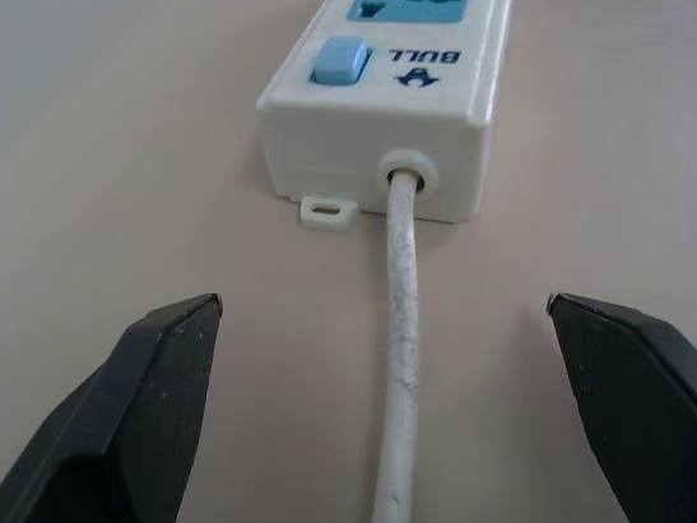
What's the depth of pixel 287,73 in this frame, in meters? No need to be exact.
Depth: 0.13 meters.
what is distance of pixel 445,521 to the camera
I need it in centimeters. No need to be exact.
The camera is 9 centimeters from pixel 445,521.
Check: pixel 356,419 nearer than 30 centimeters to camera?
Yes.
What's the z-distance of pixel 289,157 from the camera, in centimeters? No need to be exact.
About 14 centimeters from the camera.
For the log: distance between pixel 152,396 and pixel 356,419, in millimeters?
About 52 millimeters, straight-line.
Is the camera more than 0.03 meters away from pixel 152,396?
Yes.
